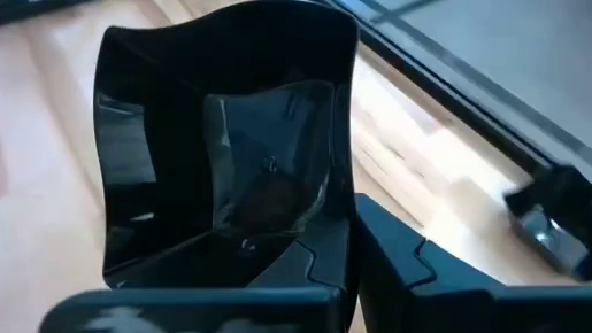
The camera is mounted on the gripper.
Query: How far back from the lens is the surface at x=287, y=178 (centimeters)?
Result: The depth is 12.8 cm.
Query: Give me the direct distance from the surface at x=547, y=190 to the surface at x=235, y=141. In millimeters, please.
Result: I get 292 mm.
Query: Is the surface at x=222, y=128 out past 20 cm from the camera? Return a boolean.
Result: false
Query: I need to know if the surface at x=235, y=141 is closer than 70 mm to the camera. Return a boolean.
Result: false
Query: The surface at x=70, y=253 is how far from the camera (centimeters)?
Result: The depth is 31.4 cm.
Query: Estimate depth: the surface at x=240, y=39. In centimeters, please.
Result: That's 11.4 cm.
